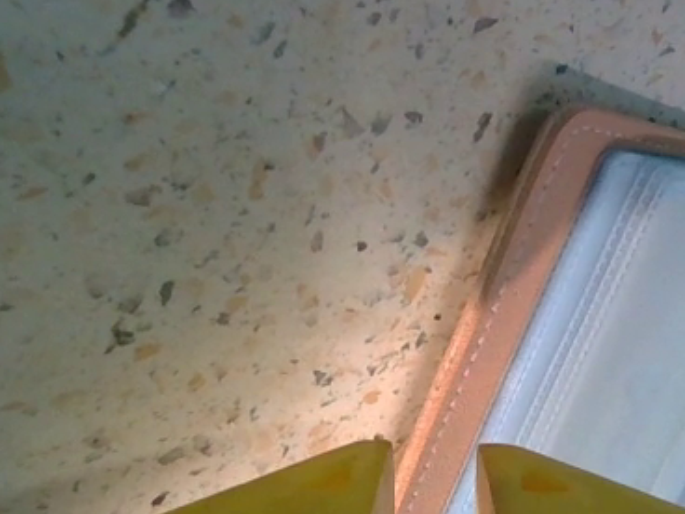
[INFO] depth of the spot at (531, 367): 4.5 inches
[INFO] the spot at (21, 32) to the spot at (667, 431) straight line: 5.9 inches
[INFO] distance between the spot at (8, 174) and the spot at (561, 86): 2.8 inches
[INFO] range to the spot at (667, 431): 6.2 inches
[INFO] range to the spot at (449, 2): 3.3 inches
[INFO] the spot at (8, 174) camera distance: 2.7 inches
